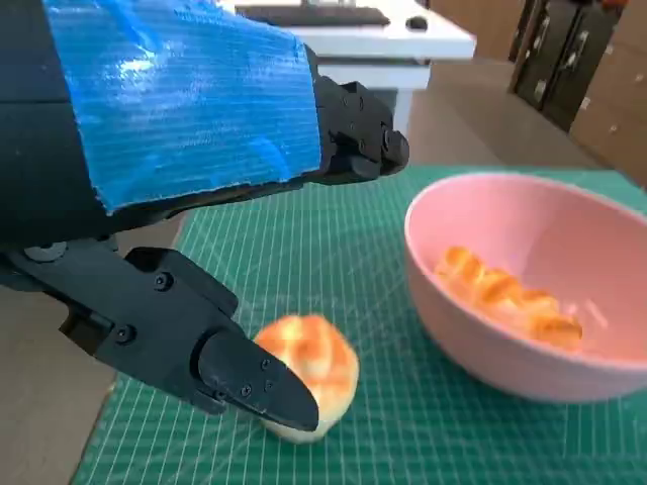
range to the bun at (308,369): 23.0 cm
the bowl at (505,345) distance from viewpoint: 20.9 cm
the spot at pixel (173,437) depth (from camera): 24.3 cm
sensor-to-spot at pixel (453,412) distance: 26.6 cm
